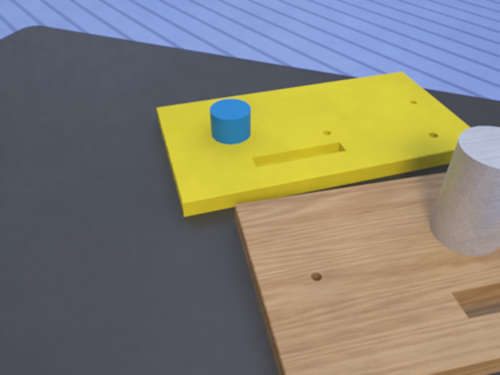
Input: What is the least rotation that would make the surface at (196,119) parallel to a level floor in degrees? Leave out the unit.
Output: 0
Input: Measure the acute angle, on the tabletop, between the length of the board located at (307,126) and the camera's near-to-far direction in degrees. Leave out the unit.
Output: 74
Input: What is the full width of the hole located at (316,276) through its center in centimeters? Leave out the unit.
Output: 0.4
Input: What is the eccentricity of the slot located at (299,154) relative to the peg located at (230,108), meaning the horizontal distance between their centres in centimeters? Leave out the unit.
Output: 4.3
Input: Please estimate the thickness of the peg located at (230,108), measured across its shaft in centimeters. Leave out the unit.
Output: 2.3
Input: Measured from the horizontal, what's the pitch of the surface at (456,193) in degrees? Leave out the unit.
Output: 90
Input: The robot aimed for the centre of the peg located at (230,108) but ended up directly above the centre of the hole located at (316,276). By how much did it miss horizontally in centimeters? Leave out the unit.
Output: 11.3
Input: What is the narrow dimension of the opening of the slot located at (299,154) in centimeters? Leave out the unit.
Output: 0.9
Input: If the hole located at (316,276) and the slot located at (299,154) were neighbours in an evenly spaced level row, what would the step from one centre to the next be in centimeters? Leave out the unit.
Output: 8.6
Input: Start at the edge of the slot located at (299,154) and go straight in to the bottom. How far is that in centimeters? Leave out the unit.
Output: 0.5
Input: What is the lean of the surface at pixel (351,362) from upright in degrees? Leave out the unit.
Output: 90
